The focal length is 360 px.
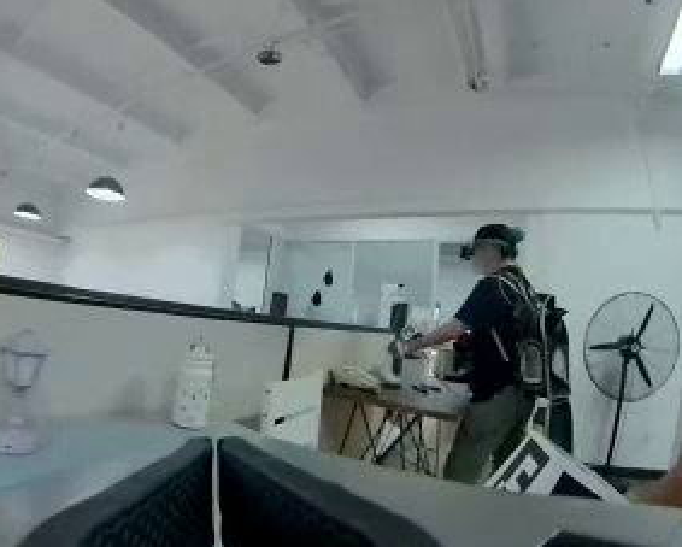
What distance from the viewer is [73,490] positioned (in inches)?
13.35

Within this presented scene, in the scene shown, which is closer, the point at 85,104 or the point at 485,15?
the point at 485,15

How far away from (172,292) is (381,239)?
3029 millimetres

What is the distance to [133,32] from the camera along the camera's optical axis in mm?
2834

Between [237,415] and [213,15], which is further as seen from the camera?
[213,15]

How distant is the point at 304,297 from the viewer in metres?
5.30

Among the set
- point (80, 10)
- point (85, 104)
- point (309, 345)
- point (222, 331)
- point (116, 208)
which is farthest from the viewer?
point (116, 208)

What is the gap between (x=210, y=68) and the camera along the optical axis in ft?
10.95

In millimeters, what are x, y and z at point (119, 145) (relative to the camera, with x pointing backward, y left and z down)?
(-4684, 3294, -2032)

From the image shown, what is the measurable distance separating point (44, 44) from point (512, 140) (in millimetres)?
5066

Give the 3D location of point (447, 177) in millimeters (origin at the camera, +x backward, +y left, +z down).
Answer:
(-3810, -1101, -958)

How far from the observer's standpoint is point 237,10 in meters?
2.86

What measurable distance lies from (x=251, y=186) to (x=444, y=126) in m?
2.37

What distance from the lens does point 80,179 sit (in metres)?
4.64

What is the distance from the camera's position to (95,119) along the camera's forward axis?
3.88m

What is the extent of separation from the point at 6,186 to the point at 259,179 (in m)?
3.91

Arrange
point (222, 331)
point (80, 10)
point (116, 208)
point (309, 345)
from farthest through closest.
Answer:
point (116, 208)
point (80, 10)
point (309, 345)
point (222, 331)

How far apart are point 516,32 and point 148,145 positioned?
4824 millimetres

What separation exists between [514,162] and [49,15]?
482.2 centimetres

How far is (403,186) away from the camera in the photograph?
395.4cm

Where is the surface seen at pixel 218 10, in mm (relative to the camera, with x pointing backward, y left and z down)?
(-2847, 982, -2504)

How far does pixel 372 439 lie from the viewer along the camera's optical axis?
185.3 cm

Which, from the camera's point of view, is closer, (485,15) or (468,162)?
(485,15)
